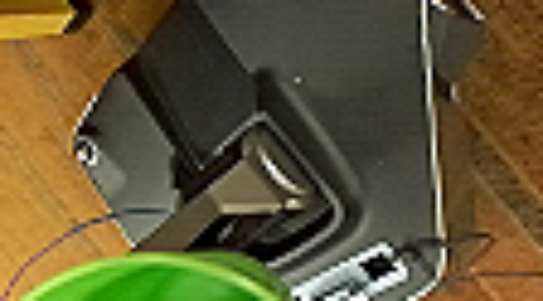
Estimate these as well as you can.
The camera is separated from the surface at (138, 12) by 0.987 meters.
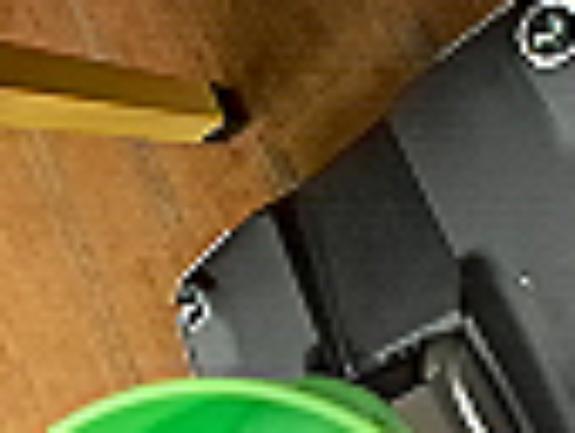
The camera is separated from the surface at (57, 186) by 1.535 meters.
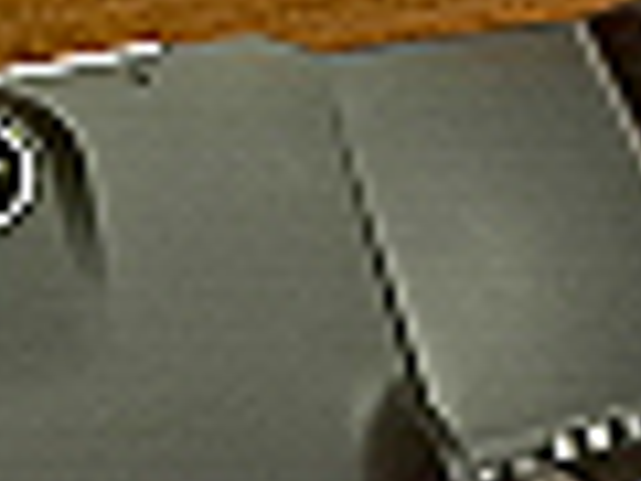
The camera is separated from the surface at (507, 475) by 0.373 meters.
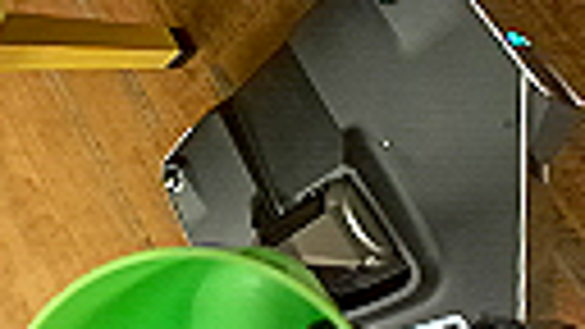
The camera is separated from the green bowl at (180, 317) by 0.176 meters.
